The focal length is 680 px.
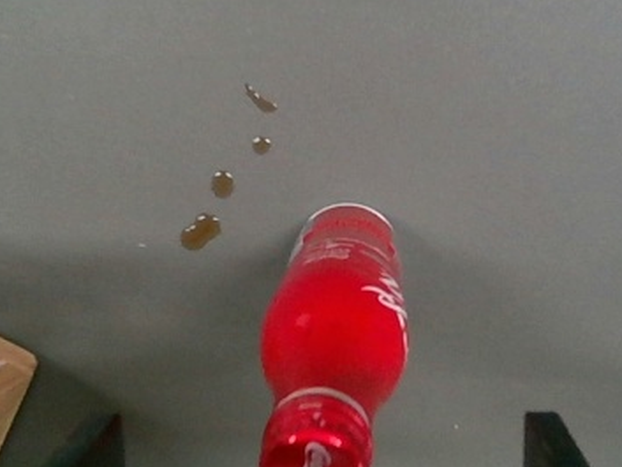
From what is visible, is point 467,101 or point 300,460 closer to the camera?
point 300,460

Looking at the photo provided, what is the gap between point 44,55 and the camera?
1.080 feet

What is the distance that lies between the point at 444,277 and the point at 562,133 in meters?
0.093

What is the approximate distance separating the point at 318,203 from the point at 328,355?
14.2cm

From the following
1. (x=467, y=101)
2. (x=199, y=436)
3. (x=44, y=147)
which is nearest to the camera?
(x=467, y=101)

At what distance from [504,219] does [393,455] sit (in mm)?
143

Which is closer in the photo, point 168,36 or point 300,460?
point 300,460

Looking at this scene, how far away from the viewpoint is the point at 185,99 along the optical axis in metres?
0.330

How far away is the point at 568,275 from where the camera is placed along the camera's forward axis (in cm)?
34.0

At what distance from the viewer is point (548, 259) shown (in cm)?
33.8

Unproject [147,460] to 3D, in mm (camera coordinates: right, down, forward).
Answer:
(-89, 124, 384)

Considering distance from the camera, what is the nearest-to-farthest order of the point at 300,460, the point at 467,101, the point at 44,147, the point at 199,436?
the point at 300,460, the point at 467,101, the point at 44,147, the point at 199,436

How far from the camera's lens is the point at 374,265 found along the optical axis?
256 millimetres

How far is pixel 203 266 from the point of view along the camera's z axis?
35.2 centimetres

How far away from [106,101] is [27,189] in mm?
61

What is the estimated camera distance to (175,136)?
0.335 metres

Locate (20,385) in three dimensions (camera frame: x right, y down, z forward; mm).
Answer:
(-144, 75, 353)

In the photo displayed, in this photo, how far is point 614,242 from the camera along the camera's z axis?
0.334 m

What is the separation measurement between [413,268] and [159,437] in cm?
16.6

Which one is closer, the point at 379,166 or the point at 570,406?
the point at 379,166

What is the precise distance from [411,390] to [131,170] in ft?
0.602

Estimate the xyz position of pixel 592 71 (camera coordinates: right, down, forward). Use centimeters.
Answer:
(13.5, -7.8, 31.2)

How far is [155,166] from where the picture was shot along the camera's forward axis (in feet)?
1.115
